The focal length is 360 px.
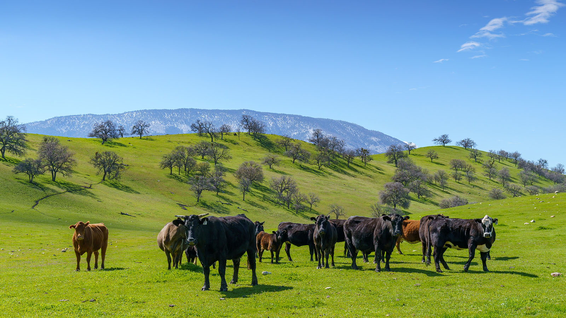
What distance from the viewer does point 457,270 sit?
61.7 ft

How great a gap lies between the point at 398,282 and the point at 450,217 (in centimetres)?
3738

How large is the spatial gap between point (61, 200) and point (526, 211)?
275ft

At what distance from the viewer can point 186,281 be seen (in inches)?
642

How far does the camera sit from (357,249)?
21.3 m

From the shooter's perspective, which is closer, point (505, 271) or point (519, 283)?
point (519, 283)

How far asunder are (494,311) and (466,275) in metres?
6.79

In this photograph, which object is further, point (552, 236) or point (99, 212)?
point (99, 212)

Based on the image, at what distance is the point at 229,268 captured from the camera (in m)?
20.3

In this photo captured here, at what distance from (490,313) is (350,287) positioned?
18.6 ft

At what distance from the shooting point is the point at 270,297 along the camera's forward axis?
1333cm

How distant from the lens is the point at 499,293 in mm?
13336

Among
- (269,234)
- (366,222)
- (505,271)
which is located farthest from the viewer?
(269,234)

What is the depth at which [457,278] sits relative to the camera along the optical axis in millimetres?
16281

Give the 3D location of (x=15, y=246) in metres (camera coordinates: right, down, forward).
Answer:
(-26.67, 8.76, 35.84)

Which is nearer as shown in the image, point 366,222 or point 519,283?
point 519,283

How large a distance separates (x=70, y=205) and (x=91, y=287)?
6942 cm

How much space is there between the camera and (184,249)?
2011 cm

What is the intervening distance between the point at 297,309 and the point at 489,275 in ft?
34.3

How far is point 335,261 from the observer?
24.5 metres

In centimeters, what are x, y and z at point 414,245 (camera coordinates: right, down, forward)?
(1168, 774, 3206)

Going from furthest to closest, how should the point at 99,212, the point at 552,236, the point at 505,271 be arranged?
the point at 99,212, the point at 552,236, the point at 505,271

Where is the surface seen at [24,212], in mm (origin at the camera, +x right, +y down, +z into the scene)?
(-45715, 9481, 63625)
